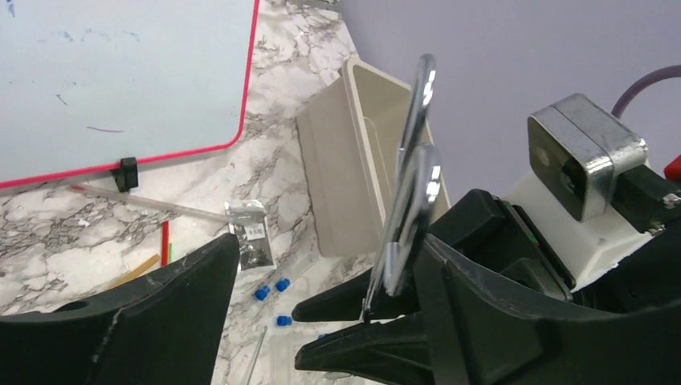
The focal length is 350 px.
To bring the small packet at 246,212 and the gripper together by moving only the small packet at 246,212, which way should it go in the camera view: right or left?
=> right
If the robot grabbed at the view's centre and missed the whiteboard at 124,70, which way should the next attempt move, left or right?
=> left
Relative to the small packet at 246,212, does the gripper go away from or toward it when sliding slightly right in the camera's view?
=> away from
